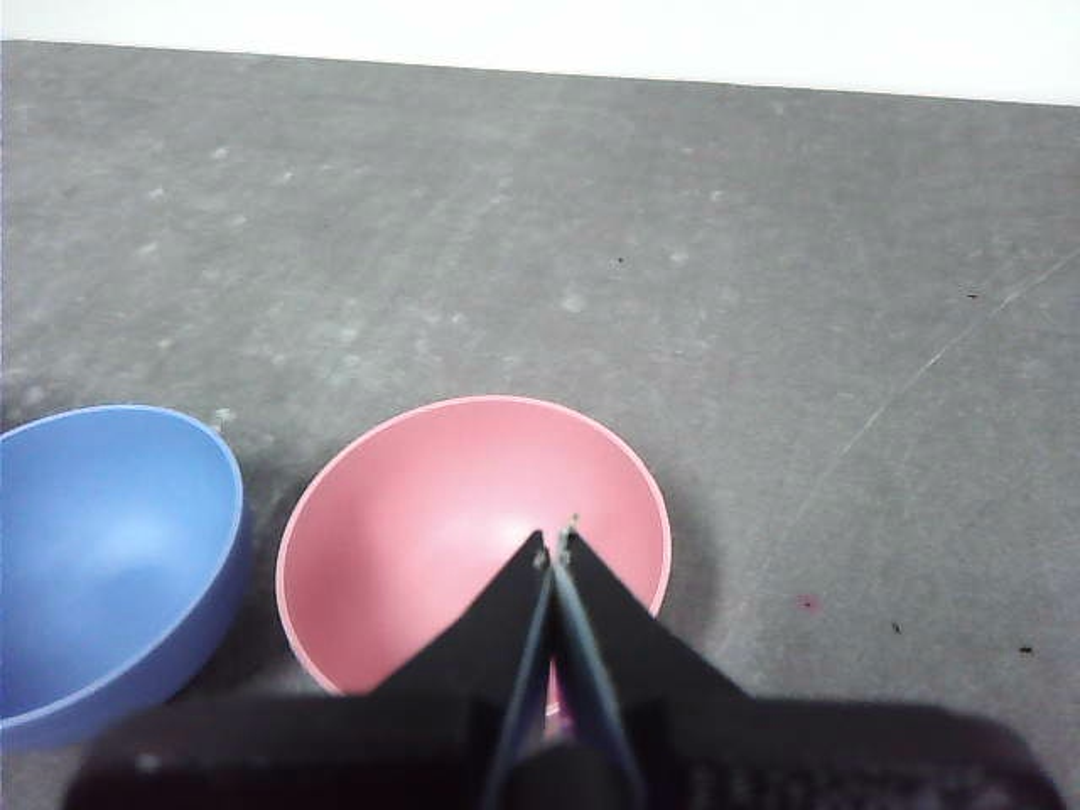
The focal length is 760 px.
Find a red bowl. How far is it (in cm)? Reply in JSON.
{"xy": [407, 523], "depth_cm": 35.2}
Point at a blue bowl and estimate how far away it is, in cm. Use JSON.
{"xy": [125, 544], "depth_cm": 36.5}
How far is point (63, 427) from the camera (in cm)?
34.4
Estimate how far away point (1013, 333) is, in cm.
46.8
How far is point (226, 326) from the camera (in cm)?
49.5
